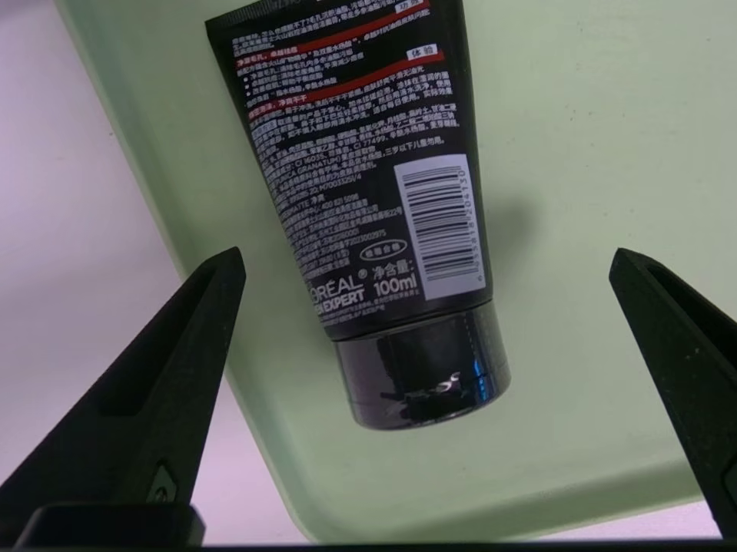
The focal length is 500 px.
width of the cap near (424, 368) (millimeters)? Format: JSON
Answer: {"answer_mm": 26}
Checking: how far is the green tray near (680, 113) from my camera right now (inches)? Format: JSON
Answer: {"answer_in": 5.9}
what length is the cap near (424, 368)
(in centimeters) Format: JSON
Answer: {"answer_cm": 4.4}
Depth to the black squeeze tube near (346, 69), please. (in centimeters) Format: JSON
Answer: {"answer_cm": 14.0}
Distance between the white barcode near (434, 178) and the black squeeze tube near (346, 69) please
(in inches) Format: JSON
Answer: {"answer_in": 1.7}
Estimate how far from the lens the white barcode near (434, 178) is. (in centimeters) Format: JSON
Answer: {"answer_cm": 12.8}
